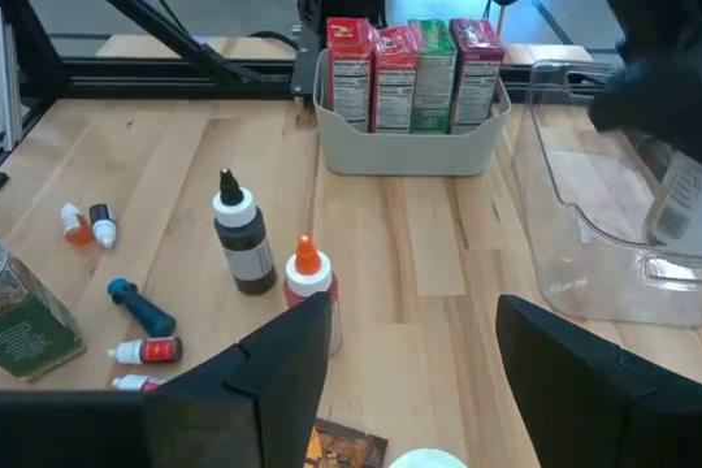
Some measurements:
1. The short jar seen at (688, 195): nearer than 20 centimeters to the end effector's fingertips? (yes/no)
no
